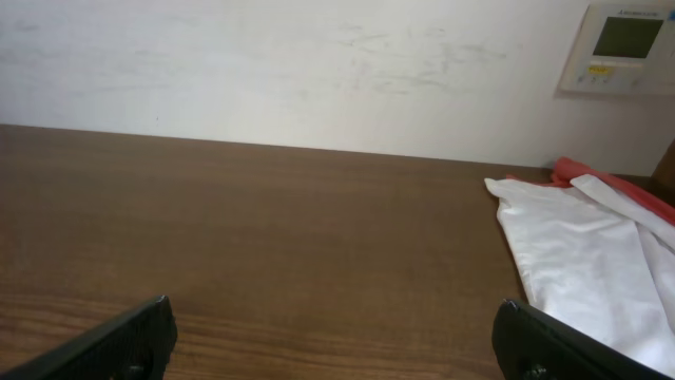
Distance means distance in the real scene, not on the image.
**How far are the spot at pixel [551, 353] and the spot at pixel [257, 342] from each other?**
0.249 meters

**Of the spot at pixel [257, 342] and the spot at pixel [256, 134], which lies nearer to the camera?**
the spot at pixel [257, 342]

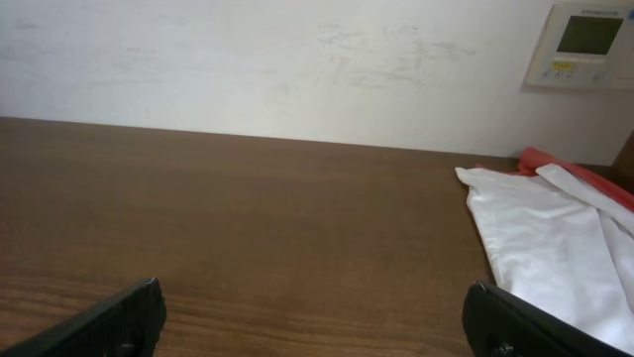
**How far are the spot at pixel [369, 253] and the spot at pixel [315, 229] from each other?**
0.072 meters

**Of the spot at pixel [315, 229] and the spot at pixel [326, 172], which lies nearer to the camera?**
the spot at pixel [315, 229]

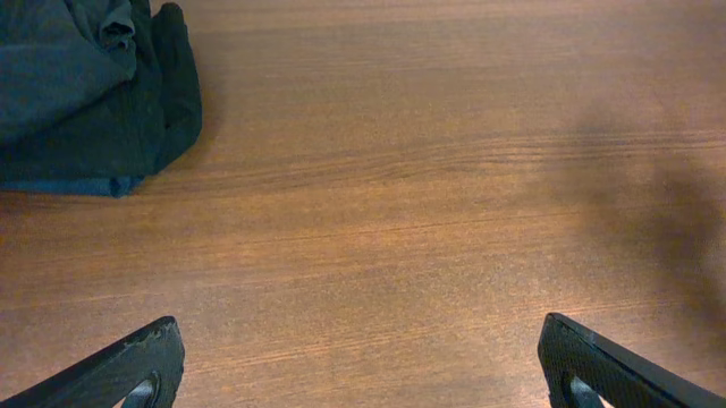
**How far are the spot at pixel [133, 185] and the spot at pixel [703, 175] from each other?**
0.640 meters

